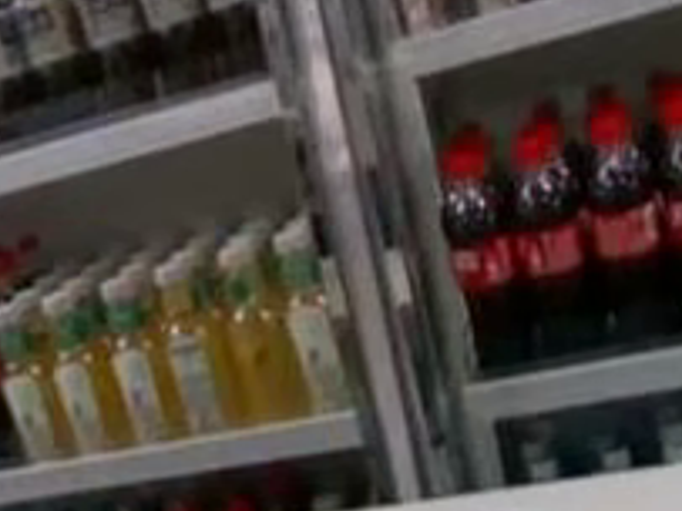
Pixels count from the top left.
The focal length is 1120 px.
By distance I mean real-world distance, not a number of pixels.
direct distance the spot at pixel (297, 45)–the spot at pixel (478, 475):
0.48 metres
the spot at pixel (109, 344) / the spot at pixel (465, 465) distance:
0.43 metres
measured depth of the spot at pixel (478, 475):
1.18 metres
